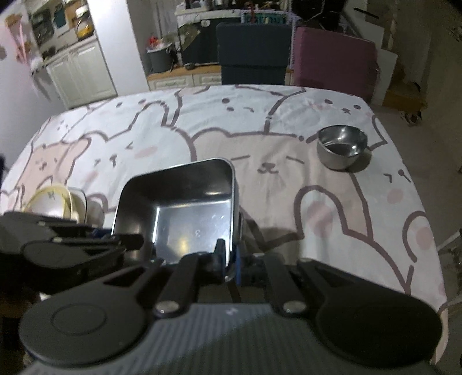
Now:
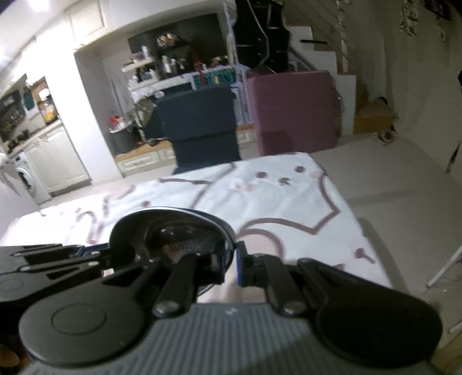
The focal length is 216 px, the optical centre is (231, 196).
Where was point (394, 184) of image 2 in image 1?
[410, 162]
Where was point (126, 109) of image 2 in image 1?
[165, 32]
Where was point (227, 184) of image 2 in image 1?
[301, 100]
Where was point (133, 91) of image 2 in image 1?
[179, 15]
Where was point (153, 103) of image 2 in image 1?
[198, 30]
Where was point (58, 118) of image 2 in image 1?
[93, 34]
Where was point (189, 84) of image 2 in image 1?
[239, 18]
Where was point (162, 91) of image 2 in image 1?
[209, 20]
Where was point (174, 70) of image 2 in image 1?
[225, 3]
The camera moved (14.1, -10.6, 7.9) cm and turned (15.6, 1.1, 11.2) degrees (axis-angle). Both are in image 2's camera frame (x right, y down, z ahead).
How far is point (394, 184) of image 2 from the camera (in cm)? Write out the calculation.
In image 1: (410, 162)
Lens distortion: too large to triangulate
Estimated depth ≈ 137.2 cm
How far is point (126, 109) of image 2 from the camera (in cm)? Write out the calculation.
In image 1: (165, 32)
Lens distortion: too large to triangulate
Estimated depth ≈ 202.7 cm
